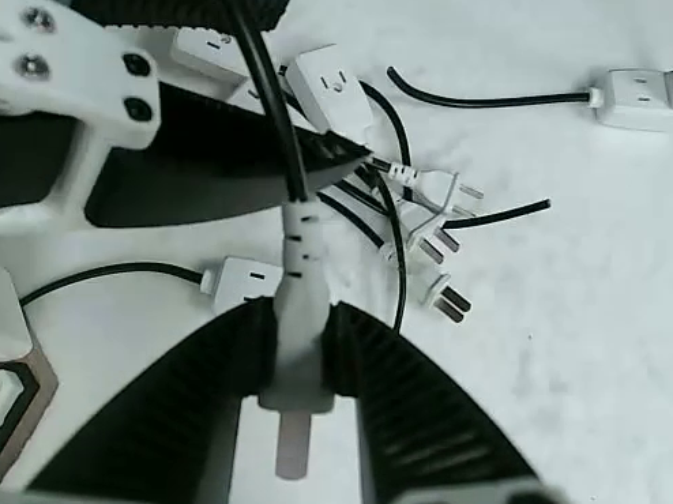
### Estimate depth: the white outlet socket at (326, 83). (in cm)
32.8 cm

### whether the spot at pixel (378, 40) is farther from the viewer than the spot at pixel (269, 320)
yes

### Find the distance between the white two-prong plug at (297, 301) and the camera. (in cm)
12.7 cm

### Tell me the distance from the camera to the spot at pixel (587, 154). (in cm)
35.7 cm

### In this image, which is closer: the spot at pixel (293, 499) or the spot at pixel (579, 56)?
the spot at pixel (293, 499)

### Are the camera and the spot at pixel (79, 256) less than 70 cm apart?
yes

### What is the direct line distance between the white two-prong plug at (297, 301) and the white outlet socket at (326, 83) (cm)?
22.5 cm

